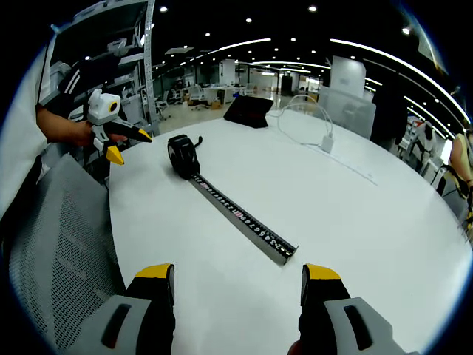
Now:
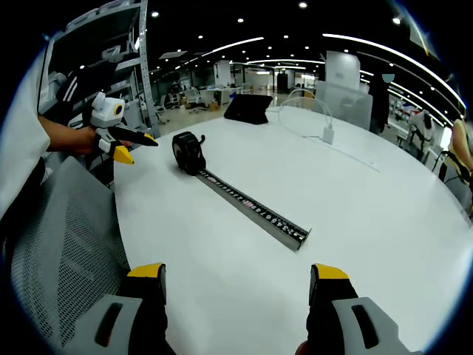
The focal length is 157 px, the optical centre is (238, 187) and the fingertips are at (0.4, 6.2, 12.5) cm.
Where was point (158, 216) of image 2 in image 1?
[149, 218]
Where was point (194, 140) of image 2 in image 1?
[189, 144]
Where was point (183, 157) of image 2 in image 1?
[177, 161]
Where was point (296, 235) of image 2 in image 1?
[283, 250]
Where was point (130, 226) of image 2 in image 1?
[123, 227]
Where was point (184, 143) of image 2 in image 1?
[178, 147]
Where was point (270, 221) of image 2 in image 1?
[258, 234]
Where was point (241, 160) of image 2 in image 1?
[236, 165]
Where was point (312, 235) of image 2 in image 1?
[299, 252]
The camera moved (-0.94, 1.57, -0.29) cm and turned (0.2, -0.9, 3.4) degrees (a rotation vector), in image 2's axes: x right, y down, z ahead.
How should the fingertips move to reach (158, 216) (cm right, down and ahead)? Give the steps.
In image 1: (149, 218)
Lens distortion: too large to triangulate
Estimated depth: about 23.7 cm
Right of the camera: about -13.6 cm
Down from the camera: about 4.8 cm
From the fingertips = (right, down, depth) - fingertips = (-13.6, 4.8, 23.7) - (0.4, 6.2, 12.5) = (-14.0, -1.4, 11.2) cm
Is that point where the fingertips would close? no
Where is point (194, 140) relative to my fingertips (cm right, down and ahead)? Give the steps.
In image 1: (189, 144)
Lens distortion: small
Corrected for the turn = (189, 144) rotated by (-0.2, 0.9, -3.4) degrees = (189, 148)
Parallax in y = 148 - 140 = 8 px, too small to triangulate
Estimated depth: about 30.8 cm
Right of the camera: about -9.2 cm
Down from the camera: about -10.0 cm
From the fingertips = (right, down, depth) - fingertips = (-9.2, -10.0, 30.8) - (0.4, 6.2, 12.5) = (-9.6, -16.2, 18.3) cm
Is that point where the fingertips would close? no
